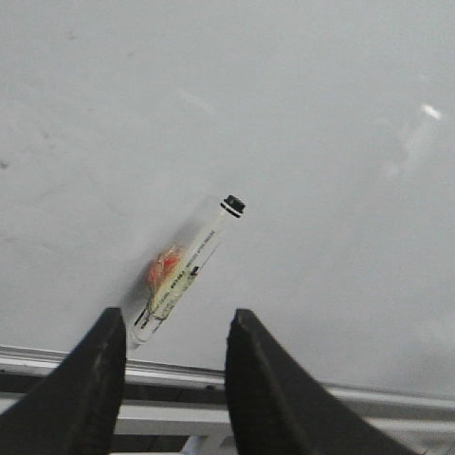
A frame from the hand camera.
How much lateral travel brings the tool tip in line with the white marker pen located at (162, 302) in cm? left by 0.9
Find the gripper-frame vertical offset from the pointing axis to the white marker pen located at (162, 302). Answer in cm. down by 9.5
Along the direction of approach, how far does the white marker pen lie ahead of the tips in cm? 17.1
